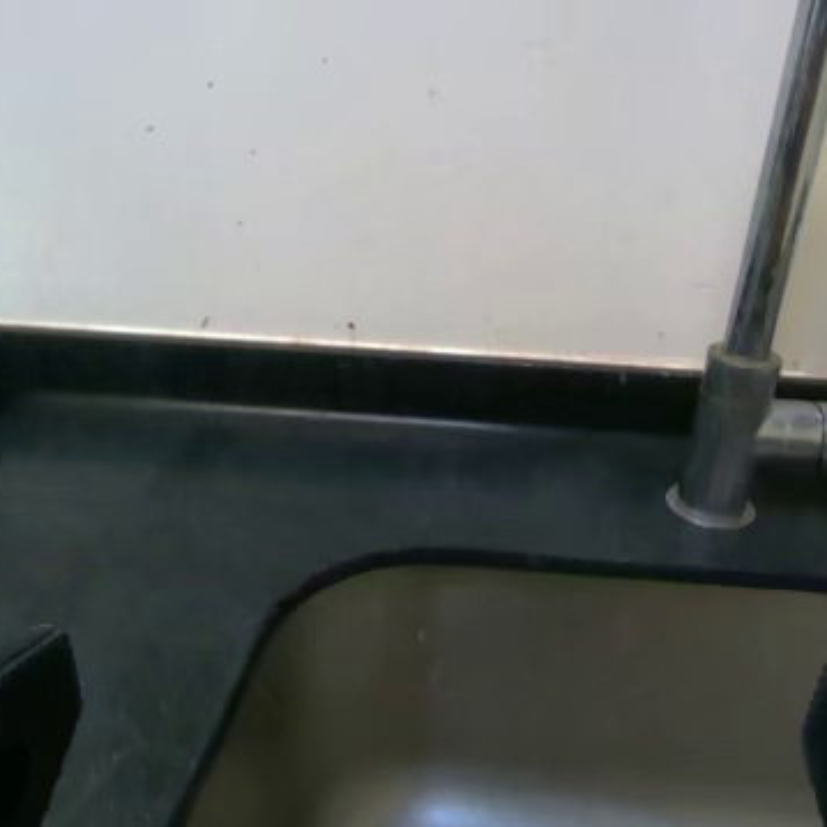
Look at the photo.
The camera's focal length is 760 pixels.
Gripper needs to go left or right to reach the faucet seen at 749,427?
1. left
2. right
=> 2
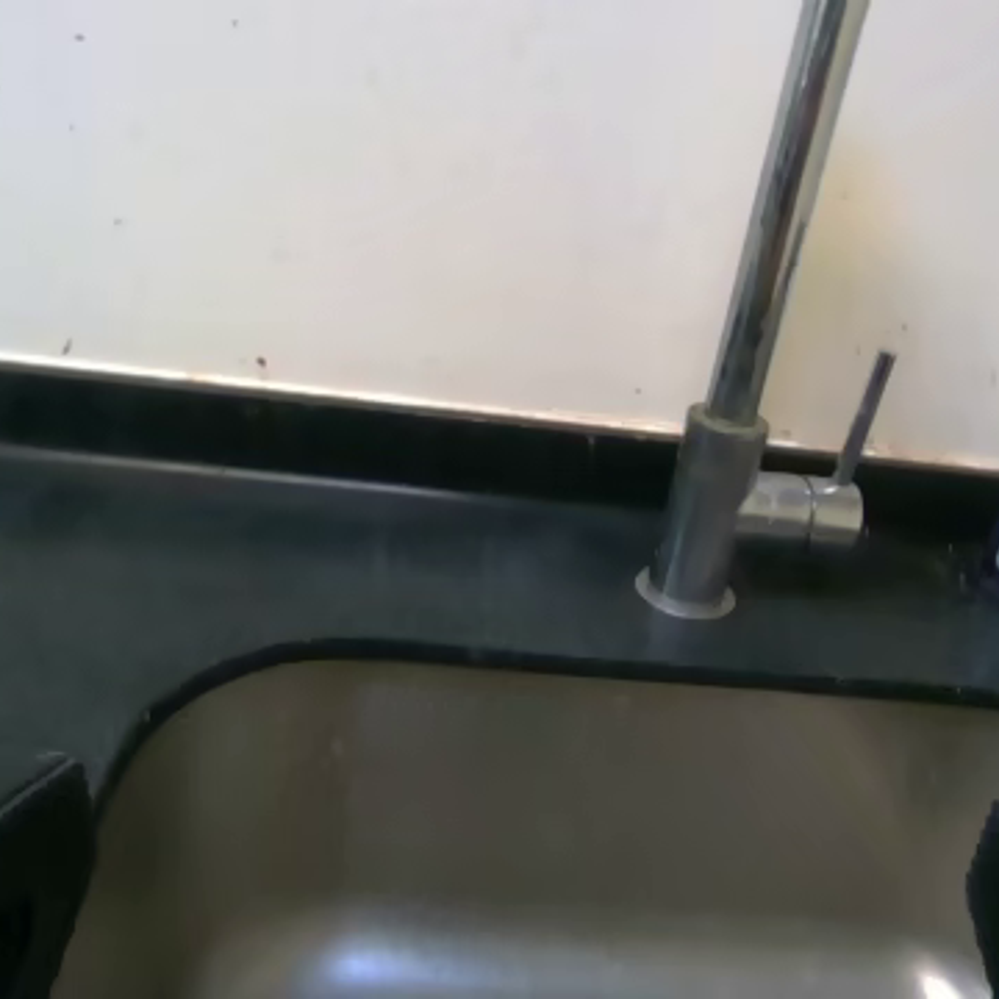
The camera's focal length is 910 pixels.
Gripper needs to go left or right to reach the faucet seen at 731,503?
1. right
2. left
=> 1
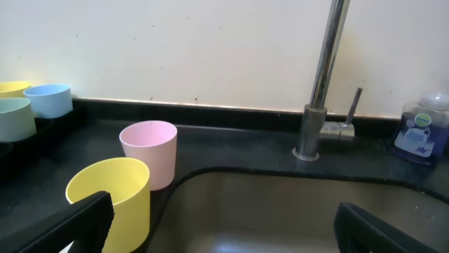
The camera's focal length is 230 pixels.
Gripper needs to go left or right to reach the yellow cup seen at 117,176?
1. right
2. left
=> 2
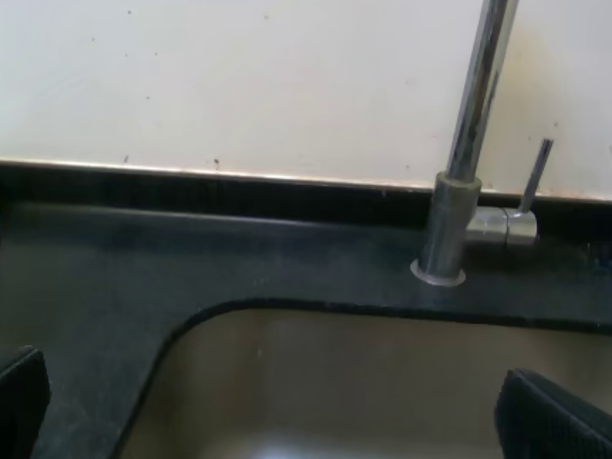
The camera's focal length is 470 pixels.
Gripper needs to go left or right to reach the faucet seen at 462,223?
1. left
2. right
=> 2
